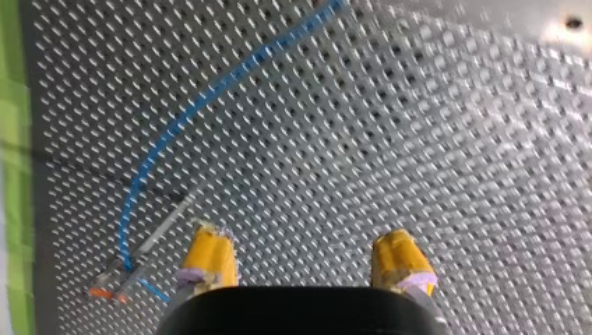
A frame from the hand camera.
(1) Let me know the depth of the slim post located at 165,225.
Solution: ~17.4 inches.
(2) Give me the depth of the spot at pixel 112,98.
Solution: ~17.7 inches.
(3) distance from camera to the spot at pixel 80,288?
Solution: ~23.4 inches.
